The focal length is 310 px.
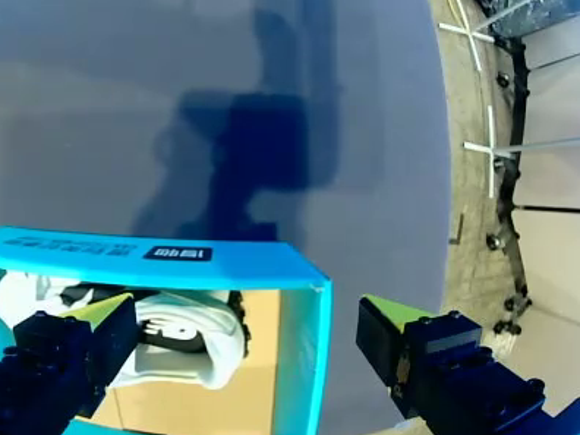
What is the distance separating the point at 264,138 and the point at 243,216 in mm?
88

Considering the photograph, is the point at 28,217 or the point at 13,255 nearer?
the point at 13,255

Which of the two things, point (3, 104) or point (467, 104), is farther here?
point (467, 104)

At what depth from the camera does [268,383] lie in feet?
1.17

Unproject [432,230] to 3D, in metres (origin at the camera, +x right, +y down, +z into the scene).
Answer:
(0.195, 0.022, 0.391)

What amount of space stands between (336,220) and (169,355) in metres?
0.23

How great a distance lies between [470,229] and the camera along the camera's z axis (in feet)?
4.37

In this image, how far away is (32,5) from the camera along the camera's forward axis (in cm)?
23.9

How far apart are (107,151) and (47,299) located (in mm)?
175

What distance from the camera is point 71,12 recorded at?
258 millimetres

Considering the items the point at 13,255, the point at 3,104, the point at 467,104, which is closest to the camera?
the point at 13,255

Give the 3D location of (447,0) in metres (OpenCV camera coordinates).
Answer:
(0.913, -1.121, 1.219)

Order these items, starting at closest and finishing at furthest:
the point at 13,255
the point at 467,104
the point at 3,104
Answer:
the point at 13,255 < the point at 3,104 < the point at 467,104

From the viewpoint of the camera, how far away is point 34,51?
0.25 metres

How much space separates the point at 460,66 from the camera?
49.35 inches

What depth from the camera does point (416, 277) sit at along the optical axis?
1.286 feet

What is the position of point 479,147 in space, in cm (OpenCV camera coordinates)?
(94.6, -31.0, 129.3)

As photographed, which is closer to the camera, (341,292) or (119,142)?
(119,142)

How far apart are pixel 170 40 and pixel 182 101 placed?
3.17 inches

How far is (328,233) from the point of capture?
1.171 feet

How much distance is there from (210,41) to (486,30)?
70.80 inches

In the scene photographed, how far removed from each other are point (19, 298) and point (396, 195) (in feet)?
1.49

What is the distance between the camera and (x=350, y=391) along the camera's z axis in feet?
1.28
